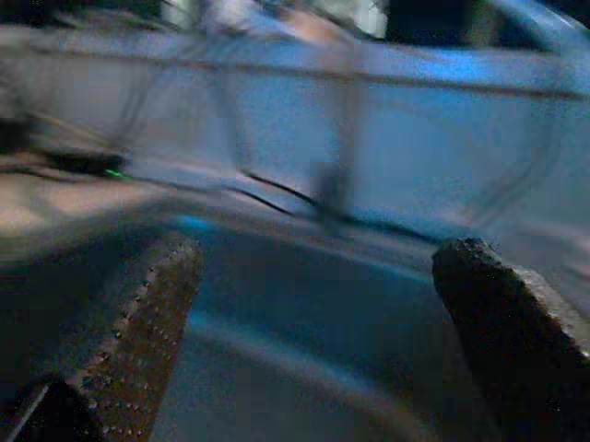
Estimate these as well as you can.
The camera sees the faucet at (332, 198) at a depth of fifty-one centimetres.
From the viewpoint of this photo, point (135, 215) is forty-nine centimetres away.
The actual distance between the faucet at (332, 198) and point (135, 215) is close to twenty-seven centimetres.
In the comparison between point (179, 184) and point (137, 293), the closer to the camera is point (137, 293).
The camera is separated from point (304, 189) by fifty-three centimetres.
In this image, the depth of point (351, 138) is roughly forty-eight centimetres.
Point (358, 49) sits forty-four centimetres from the camera.
